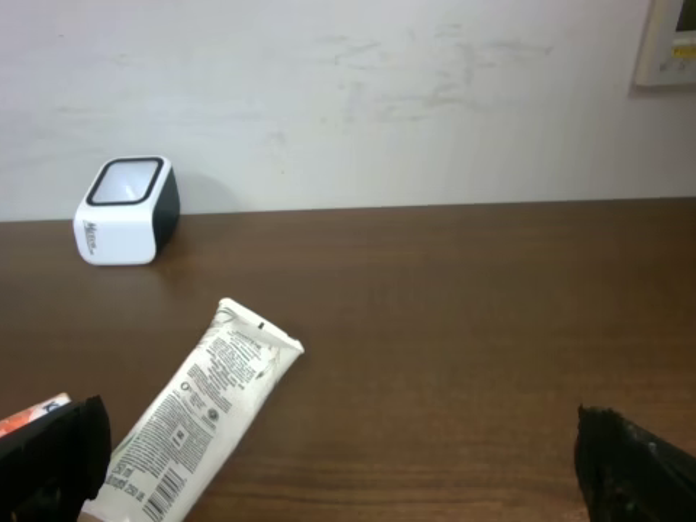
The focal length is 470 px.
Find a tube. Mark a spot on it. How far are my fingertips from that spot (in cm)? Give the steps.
Where the fingertips would meet: at (329, 432), depth ≈ 9.5 cm
Tube: at (179, 444), depth ≈ 25.9 cm
Ahead = object depth − fingertip depth = 25.9 − 9.5 = 16.4 cm
Right of the fingertips ≈ -8.4 cm
Down from the fingertips ≈ 6.7 cm
Distance = √(ahead² + right² + down²) = √(16.4² + (-8.4)² + 6.7²) = 19.6 cm
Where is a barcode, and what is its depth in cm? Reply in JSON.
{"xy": [166, 493], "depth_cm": 23.9}
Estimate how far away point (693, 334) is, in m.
0.372
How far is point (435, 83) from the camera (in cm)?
55.6
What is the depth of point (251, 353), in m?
0.338
